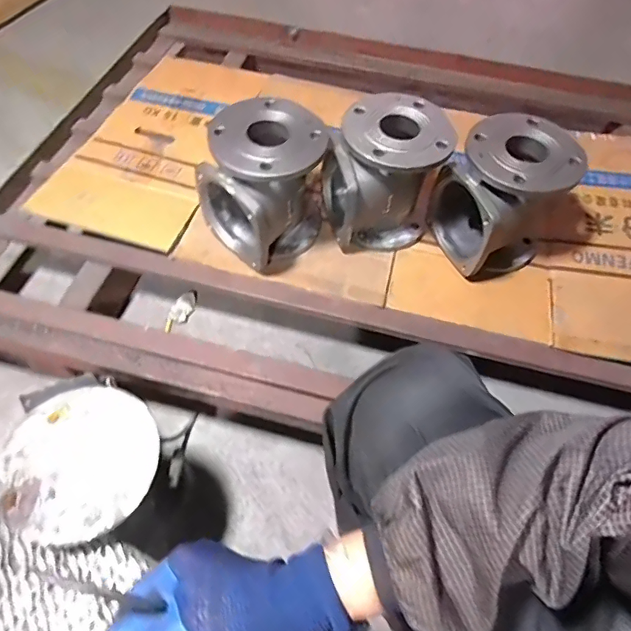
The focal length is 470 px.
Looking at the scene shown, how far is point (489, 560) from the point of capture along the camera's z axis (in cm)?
25.4

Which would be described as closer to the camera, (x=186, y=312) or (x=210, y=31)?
(x=186, y=312)

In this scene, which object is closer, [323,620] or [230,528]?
[323,620]

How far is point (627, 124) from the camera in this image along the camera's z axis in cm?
115.5

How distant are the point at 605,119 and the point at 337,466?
1.229m

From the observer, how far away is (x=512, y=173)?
27.35 inches

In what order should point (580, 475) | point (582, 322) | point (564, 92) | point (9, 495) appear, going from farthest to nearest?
point (564, 92) > point (582, 322) > point (9, 495) > point (580, 475)

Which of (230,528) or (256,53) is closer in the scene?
(230,528)

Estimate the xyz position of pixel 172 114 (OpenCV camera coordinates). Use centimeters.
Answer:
(-30.7, -43.1, 101.1)

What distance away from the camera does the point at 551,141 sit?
0.726m

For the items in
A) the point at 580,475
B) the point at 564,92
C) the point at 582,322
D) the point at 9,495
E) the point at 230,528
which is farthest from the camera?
the point at 564,92

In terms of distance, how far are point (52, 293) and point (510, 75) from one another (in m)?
1.193

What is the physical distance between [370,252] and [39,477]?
604 millimetres

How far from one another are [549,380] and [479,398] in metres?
0.510

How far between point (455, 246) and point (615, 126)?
0.694 m

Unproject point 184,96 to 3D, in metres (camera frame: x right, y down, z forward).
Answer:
(-0.290, -0.484, 1.042)

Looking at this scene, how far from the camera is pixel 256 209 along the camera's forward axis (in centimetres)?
69.0

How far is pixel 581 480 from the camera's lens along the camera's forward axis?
0.255 meters

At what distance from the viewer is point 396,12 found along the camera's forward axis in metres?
1.714

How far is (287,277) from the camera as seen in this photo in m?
0.812

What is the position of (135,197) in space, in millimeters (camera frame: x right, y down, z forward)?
(-339, -223, 888)

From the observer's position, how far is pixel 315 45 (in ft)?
4.063

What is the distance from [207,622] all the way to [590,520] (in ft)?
0.695
